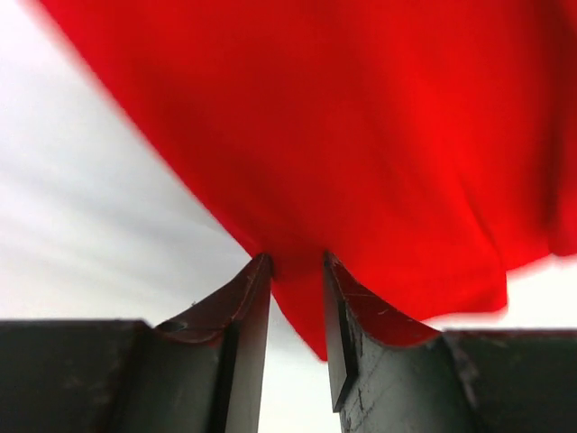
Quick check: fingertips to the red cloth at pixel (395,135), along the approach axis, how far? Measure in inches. about 0.8 in
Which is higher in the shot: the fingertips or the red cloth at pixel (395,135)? the red cloth at pixel (395,135)
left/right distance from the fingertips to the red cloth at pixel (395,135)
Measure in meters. 0.035 m to the right
